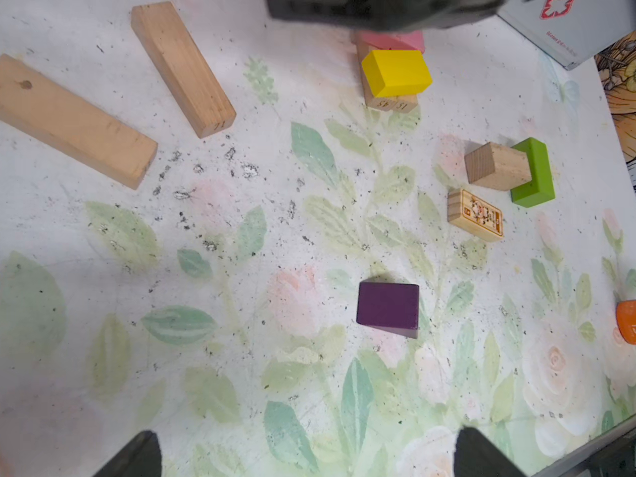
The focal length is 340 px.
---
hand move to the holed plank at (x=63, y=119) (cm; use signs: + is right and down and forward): (-11.9, -6.9, +11.8)
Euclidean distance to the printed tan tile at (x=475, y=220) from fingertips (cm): 27.6
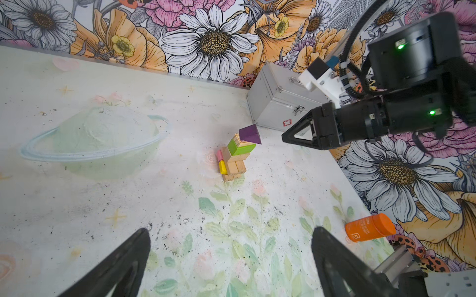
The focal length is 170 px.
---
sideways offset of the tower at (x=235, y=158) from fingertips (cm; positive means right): +1.3
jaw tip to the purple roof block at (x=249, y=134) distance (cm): 29.5
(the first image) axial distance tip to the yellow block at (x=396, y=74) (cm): 24.8
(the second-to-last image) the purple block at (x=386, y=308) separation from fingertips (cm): 15.5
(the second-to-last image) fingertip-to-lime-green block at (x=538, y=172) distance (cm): 37.8
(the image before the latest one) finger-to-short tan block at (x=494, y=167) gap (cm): 31.2
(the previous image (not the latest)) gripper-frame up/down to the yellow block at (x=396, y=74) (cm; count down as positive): -8.8
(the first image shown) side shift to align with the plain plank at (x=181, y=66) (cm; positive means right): -7.4
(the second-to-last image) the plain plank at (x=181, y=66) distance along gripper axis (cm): 17.0
